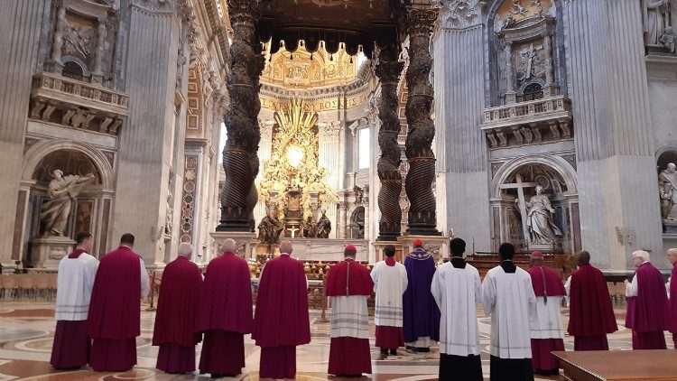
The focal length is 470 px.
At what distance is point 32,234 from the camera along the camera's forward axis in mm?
11969

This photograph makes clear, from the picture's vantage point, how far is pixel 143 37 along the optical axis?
13930mm

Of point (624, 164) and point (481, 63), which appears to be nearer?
point (624, 164)

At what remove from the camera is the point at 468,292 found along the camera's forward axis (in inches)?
151

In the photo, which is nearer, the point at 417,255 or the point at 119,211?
the point at 417,255

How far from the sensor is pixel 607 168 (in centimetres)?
1239

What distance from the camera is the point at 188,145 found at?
2006 cm

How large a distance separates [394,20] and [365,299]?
5.36 m

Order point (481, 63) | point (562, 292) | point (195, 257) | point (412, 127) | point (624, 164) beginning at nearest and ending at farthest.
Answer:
point (562, 292)
point (412, 127)
point (624, 164)
point (481, 63)
point (195, 257)

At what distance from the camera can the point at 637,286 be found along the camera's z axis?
524 cm

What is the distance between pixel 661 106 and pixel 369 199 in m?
14.1

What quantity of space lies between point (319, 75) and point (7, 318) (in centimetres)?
2545

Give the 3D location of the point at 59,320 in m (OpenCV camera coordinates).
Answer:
(-2.52, 1.17, 4.26)

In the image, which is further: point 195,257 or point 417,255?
point 195,257

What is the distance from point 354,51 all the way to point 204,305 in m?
6.10

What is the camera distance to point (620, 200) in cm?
1200

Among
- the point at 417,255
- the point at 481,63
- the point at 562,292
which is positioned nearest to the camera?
the point at 562,292

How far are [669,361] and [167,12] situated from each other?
1523cm

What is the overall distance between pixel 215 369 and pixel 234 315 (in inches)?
18.7

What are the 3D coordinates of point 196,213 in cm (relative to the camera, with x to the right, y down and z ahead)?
(-575, 93, 1912)

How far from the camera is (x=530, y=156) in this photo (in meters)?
14.1

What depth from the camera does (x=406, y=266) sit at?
5602 mm

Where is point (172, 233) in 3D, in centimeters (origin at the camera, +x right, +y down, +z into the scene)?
(-574, 149, 1638)
